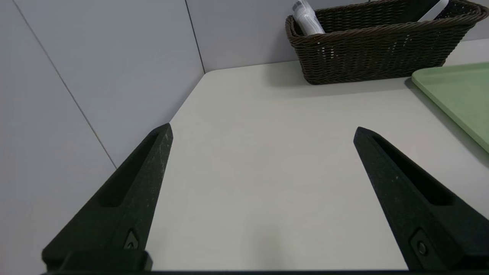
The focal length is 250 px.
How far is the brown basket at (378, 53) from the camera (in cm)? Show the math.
True size ≈ 26.9 cm
Edge pixels: (289, 42), (459, 42)
Apparent size = 459 - 289 = 170 px
Distance = focal length * true size / apparent size = 250 * 26.9 / 170 = 39.6 cm
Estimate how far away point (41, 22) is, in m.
0.240
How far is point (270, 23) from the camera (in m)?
0.576
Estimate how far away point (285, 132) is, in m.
0.363
